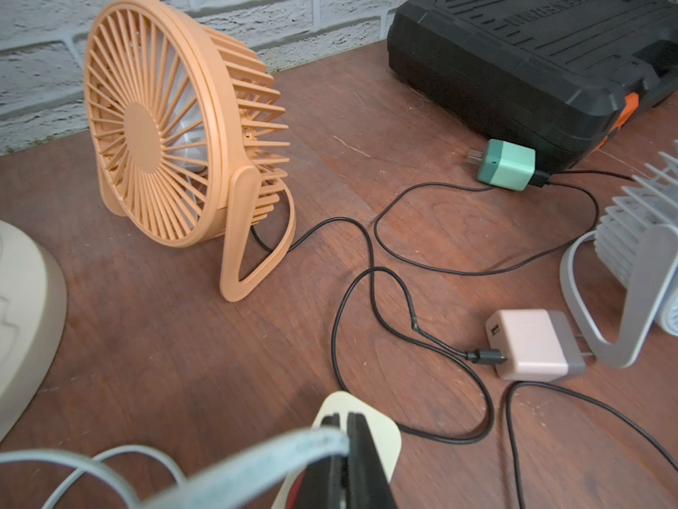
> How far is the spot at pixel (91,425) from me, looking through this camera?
167 mm.
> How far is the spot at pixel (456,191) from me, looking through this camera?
284 mm.
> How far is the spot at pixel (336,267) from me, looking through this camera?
231 mm.
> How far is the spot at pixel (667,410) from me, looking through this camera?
181 mm.
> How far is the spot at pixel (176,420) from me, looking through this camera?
169 mm.
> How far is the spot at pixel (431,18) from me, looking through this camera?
318 mm.
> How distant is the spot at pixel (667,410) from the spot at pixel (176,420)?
315 mm.
